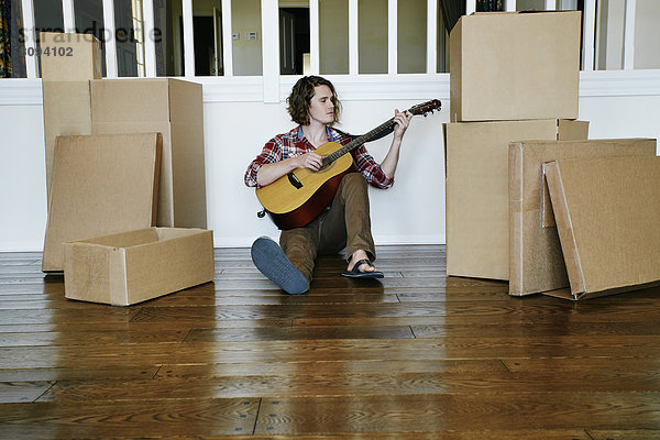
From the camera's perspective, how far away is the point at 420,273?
6.93 feet

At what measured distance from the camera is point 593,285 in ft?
5.34

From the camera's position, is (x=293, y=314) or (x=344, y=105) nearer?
(x=293, y=314)

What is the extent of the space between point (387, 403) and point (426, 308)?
2.13ft

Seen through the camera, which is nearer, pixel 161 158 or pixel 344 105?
pixel 161 158

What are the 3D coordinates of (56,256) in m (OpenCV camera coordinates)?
(-1.00, 0.14, 2.17)

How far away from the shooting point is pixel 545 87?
189 cm

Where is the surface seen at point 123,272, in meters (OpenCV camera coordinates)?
(-0.58, 0.15, 1.67)

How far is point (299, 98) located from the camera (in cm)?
243

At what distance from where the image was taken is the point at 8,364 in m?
1.24

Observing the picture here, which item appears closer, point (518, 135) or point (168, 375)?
point (168, 375)

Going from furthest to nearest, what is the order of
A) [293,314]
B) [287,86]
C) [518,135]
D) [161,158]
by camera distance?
[287,86] → [161,158] → [518,135] → [293,314]

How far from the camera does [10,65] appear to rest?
289 cm

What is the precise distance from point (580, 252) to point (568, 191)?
6.8 inches

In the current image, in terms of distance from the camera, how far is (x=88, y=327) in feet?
4.94

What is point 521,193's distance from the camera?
5.64 feet

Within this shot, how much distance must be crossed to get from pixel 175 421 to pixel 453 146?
137 centimetres

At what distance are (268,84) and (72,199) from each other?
3.25 feet

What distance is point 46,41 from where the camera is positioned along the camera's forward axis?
7.53 feet

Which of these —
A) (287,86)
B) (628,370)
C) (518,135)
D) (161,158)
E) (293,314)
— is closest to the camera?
(628,370)

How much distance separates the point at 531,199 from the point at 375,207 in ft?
3.53

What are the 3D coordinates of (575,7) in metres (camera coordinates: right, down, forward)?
(1.51, -1.31, 3.63)

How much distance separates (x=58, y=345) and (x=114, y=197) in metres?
0.93
